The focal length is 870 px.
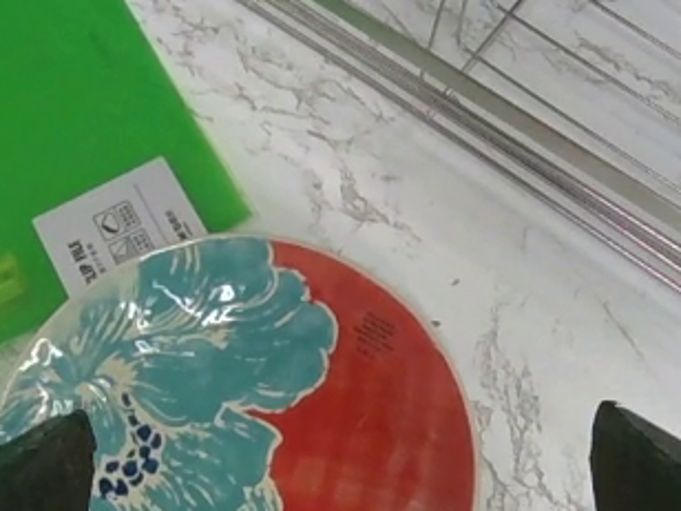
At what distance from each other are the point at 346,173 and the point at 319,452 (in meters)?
0.140

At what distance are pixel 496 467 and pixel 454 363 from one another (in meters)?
0.055

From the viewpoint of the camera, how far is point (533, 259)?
0.418 m

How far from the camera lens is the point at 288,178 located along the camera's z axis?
438 mm

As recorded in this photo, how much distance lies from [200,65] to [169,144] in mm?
51

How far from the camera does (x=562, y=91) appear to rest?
17.55 inches

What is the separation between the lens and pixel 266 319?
1.309ft

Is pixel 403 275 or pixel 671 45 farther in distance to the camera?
pixel 671 45

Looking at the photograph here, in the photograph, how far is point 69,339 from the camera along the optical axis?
0.393m

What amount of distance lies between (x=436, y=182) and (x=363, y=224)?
42 mm

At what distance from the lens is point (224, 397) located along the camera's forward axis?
393 mm

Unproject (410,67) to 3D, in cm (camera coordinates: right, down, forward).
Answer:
(3.6, -9.6, 45.3)

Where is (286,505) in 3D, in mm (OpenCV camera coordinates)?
(-24, 110, 376)

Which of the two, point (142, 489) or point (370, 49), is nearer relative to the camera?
point (142, 489)

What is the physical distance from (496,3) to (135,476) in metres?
0.298

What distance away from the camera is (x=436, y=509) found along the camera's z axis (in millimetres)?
361

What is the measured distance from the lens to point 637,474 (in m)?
0.122

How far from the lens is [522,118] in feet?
1.061

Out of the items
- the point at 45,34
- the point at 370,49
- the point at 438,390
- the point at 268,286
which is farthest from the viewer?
the point at 45,34

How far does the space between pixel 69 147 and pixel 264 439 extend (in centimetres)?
17.9

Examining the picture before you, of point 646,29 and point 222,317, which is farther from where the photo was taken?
point 646,29

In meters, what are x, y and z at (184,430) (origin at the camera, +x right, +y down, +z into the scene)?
(-0.071, 0.079, 0.389)

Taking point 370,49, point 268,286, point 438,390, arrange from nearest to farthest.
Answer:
1. point 438,390
2. point 268,286
3. point 370,49
